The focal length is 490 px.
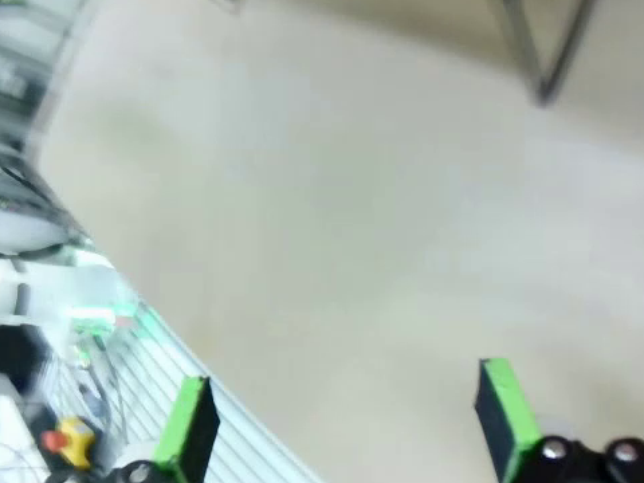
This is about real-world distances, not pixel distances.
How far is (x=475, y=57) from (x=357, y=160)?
14.0cm

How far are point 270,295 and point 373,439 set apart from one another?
0.169 metres

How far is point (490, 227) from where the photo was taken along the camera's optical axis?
36.3cm

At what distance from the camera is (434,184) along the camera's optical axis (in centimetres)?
39.2

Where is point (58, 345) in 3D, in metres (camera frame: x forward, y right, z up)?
(0.779, -0.474, -0.190)

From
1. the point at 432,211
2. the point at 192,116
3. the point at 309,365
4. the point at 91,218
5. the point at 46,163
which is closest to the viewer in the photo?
the point at 432,211

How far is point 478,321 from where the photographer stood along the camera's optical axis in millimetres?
359

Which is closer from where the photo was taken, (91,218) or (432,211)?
(432,211)

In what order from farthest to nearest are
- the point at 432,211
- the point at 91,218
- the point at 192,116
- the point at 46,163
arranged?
the point at 46,163
the point at 91,218
the point at 192,116
the point at 432,211

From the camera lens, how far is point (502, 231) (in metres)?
0.357

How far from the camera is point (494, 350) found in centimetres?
34.9

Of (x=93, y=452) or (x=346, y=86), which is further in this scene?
(x=93, y=452)

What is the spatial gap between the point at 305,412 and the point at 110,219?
394 millimetres

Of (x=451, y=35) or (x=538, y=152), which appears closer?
(x=538, y=152)

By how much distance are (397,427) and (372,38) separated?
0.352 m

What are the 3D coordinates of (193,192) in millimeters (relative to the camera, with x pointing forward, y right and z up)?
(548, -147, 57)

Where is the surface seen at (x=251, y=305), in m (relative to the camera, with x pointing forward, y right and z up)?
(0.481, -0.070, -0.064)

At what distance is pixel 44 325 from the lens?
2.423ft

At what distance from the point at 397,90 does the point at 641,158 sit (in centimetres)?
21.7

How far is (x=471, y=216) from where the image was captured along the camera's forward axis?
1.221ft

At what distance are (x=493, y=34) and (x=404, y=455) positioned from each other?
0.360 meters

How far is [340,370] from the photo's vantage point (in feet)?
1.374

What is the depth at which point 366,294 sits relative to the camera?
1.359 feet
